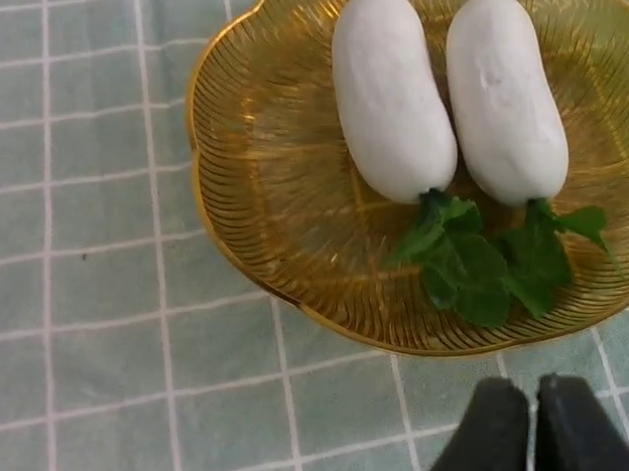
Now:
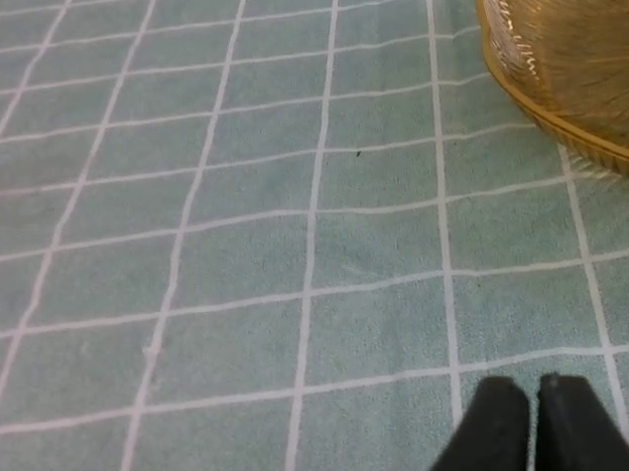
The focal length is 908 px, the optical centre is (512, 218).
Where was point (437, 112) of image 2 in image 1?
[155, 206]
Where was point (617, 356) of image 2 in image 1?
[304, 466]
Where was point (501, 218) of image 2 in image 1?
[215, 333]
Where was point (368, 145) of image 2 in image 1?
[93, 246]
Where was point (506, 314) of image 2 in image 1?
[220, 432]
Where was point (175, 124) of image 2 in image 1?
out of view
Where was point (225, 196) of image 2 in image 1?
out of view
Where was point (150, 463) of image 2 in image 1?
out of view
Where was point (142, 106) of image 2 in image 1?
out of view
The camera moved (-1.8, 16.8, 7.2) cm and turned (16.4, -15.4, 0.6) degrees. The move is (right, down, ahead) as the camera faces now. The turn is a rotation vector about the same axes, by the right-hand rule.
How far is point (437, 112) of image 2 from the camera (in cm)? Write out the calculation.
In image 1: (155, 206)
Lens distortion: small
With the camera's turn undone = (155, 206) rotated by (-16.4, 15.4, -0.6) degrees = (410, 468)
Parallax in y = 468 - 112 = 356 px
Pixels from centre = 468 - 218 = 250 px
Depth = (focal length · move down - pixels from centre · move ahead) / parallax = (908 · 16.8 - 250 · 7.2) / 356 = (15254.4 - 1800) / 356 = 13454.4 / 356 = 37.8 cm
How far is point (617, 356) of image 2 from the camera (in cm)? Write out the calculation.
In image 1: (304, 466)
Lens distortion: small
With the camera's turn undone = (304, 466) rotated by (-16.4, 15.4, -0.6) degrees = (547, 769)
Parallax in y = 769 - 356 = 413 px
Pixels from centre = 769 - 218 = 551 px
Depth = (focal length · move down - pixels from centre · move ahead) / parallax = (908 · 16.8 - 551 · 7.2) / 413 = (15254.4 - 3967.2) / 413 = 11287.2 / 413 = 27.3 cm
